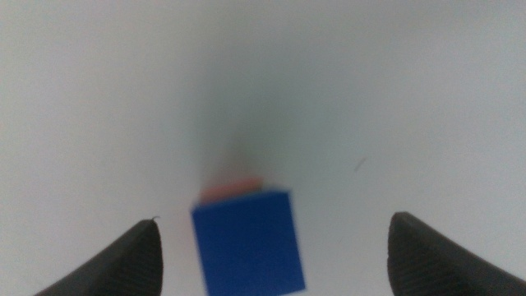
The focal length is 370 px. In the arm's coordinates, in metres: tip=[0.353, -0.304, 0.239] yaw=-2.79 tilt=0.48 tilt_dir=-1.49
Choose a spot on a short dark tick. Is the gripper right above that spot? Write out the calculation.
Short dark tick: pixel (360, 164)
Spot straight below the gripper: (238, 201)
Offset right in the picture ≈ 0.114 m
Offset up in the picture ≈ 0.029 m
Picture right, in the arm's axes = (cos(yaw), sin(yaw)) = (cos(-2.79), sin(-2.79)) = (-0.939, -0.344)
Picture up, in the arm's axes = (-sin(yaw), cos(yaw)) = (0.344, -0.939)
Move = offset right × picture right + offset up × picture up = 0.114 × (-0.939, -0.344) + 0.029 × (0.344, -0.939) = (-0.097, -0.066) m
New position = tip + move = (0.353, -0.304) + (-0.097, -0.066) = (0.256, -0.370) m
Length of the move = √((-0.097)² + (-0.066)²) = 0.117 m
Lined up (within 0.02 m)? 0.117 ≥ 0.02, so no
